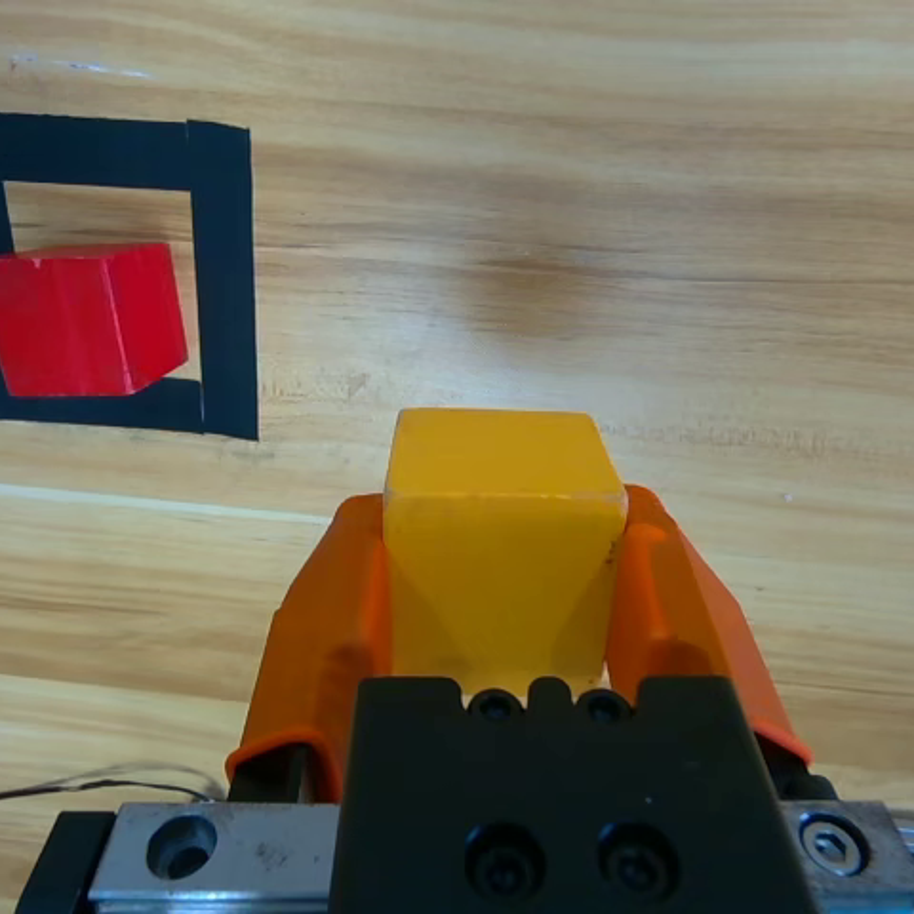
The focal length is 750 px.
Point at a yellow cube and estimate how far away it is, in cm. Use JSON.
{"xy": [488, 543], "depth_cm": 12.5}
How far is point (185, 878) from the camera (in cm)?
7.2
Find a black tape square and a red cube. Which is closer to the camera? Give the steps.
Black tape square: at (227, 267), depth ≈ 24.3 cm
Red cube: at (77, 317), depth ≈ 21.0 cm
Depths: 21.0 < 24.3
Closer to the camera: red cube
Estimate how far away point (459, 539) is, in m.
0.124
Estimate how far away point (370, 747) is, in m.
0.074
